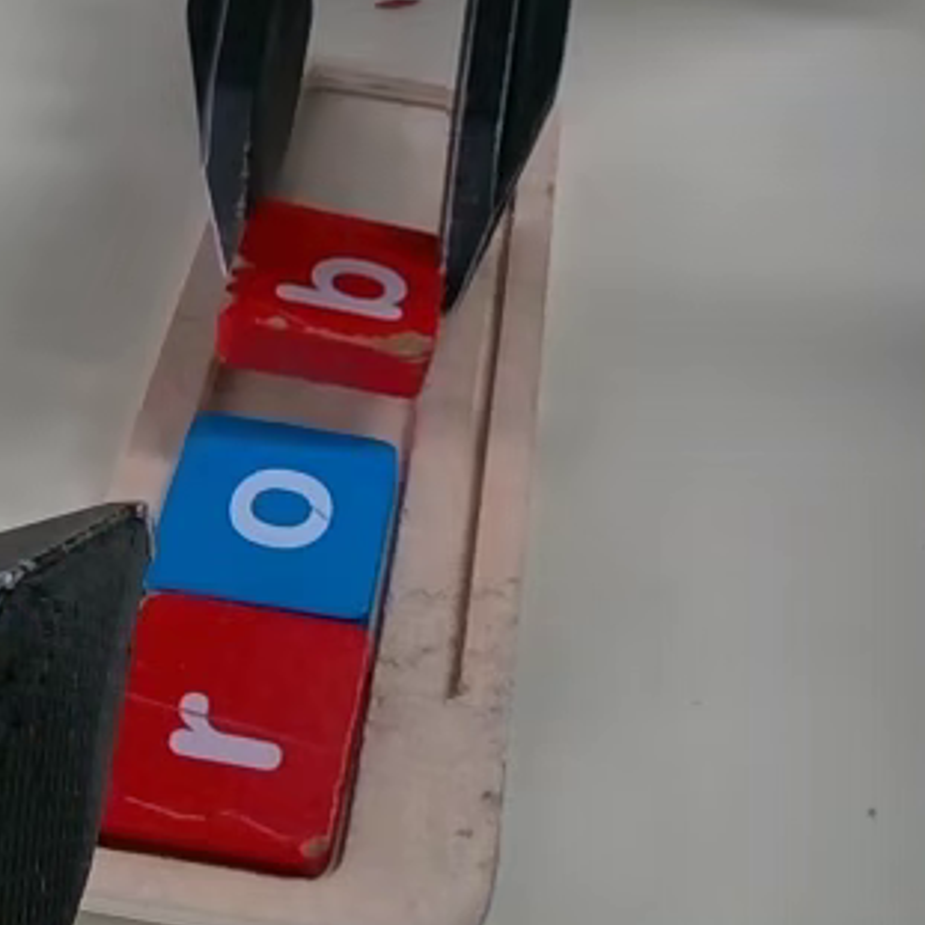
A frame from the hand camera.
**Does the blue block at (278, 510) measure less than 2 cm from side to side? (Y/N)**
N

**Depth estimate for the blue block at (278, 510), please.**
Looks like 16.7 cm.

